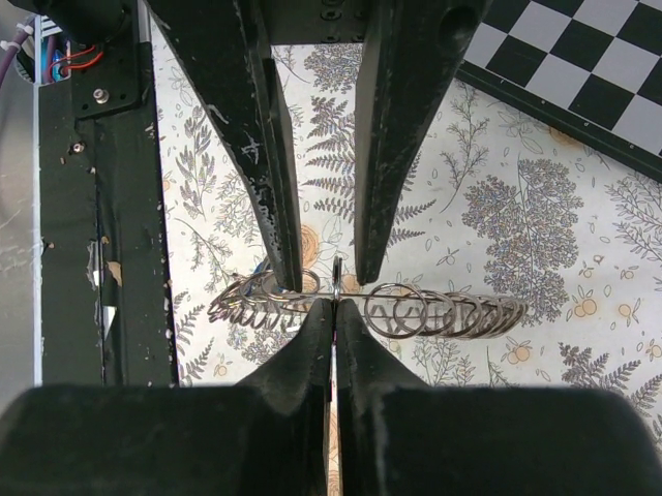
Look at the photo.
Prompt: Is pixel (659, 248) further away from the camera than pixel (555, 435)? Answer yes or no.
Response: yes

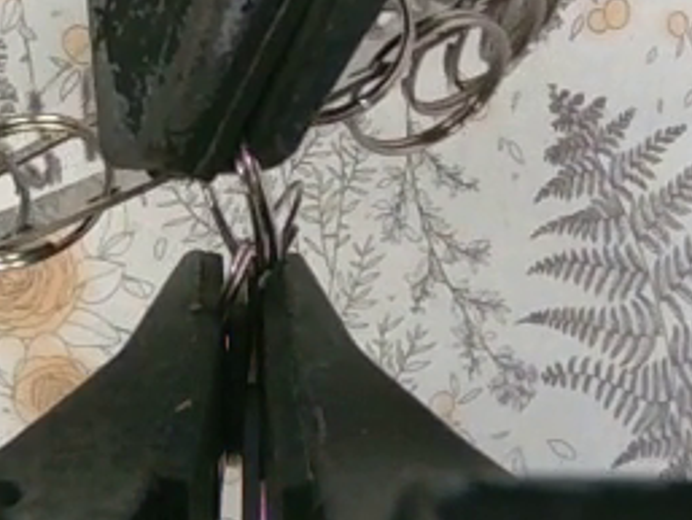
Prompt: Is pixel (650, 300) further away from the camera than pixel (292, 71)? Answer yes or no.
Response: yes

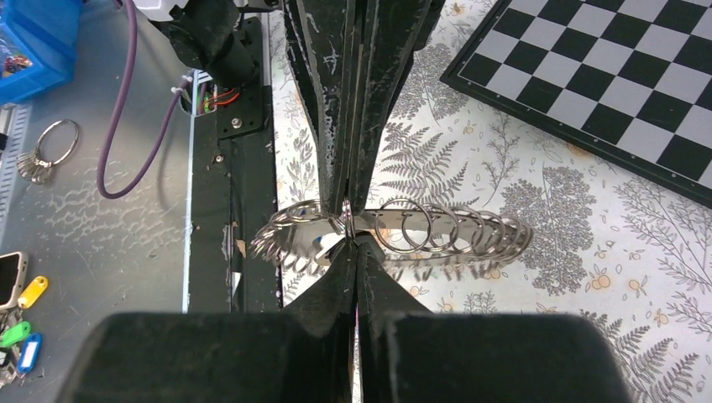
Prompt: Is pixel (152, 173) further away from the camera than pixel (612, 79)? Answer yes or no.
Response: yes

